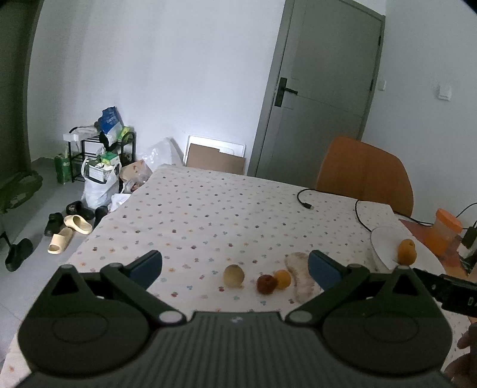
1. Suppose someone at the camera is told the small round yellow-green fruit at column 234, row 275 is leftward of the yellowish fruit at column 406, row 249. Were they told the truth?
yes
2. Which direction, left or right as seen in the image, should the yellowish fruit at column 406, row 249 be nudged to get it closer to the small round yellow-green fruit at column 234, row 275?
left
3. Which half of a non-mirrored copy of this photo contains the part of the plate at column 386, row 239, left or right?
right
